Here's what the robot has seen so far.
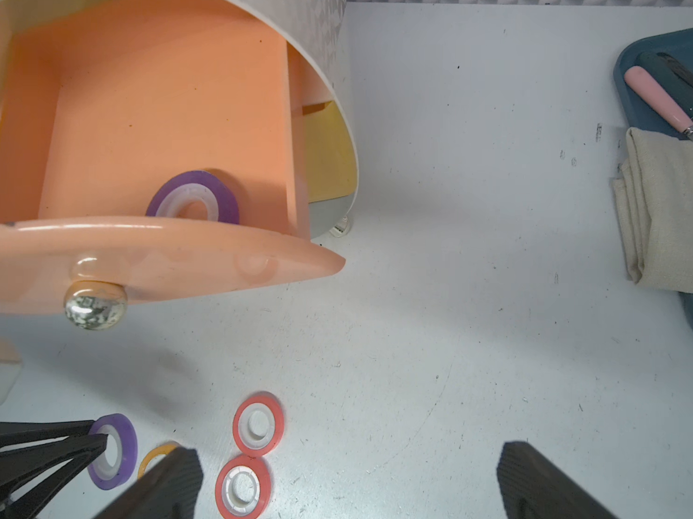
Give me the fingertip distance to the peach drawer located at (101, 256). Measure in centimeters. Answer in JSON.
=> {"answer_cm": 10.2}
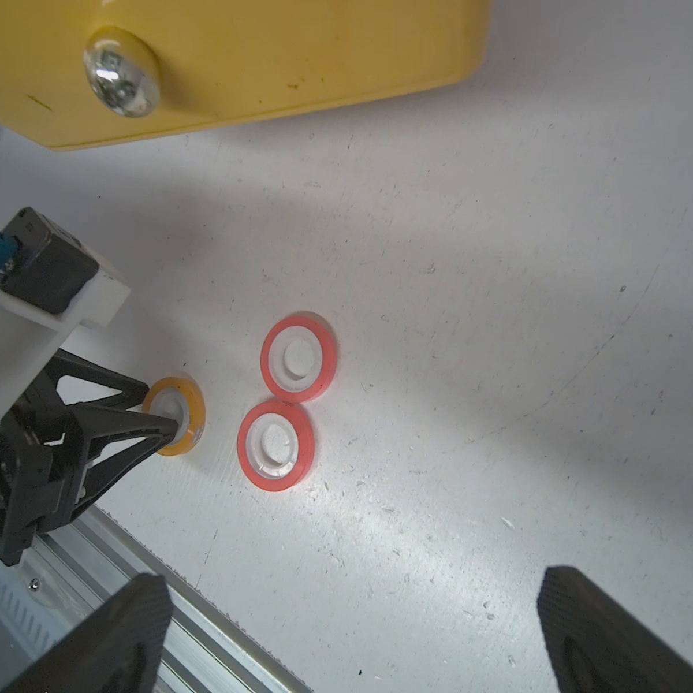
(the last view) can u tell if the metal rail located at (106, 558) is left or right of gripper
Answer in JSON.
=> {"answer": "left"}
